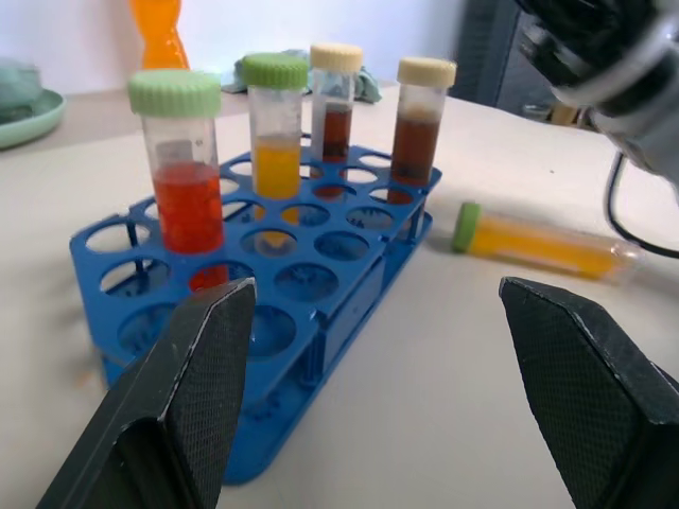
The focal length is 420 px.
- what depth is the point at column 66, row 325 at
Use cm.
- I'd estimate 20.3 centimeters.
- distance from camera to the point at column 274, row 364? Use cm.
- 13.9 centimeters from the camera.
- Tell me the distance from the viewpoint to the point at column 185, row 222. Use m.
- It's 0.183 meters away.
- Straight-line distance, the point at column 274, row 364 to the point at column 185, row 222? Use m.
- Best guess: 0.081 meters.
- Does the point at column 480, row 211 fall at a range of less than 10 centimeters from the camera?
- No.
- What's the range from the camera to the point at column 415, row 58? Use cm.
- It's 25.6 centimeters away.
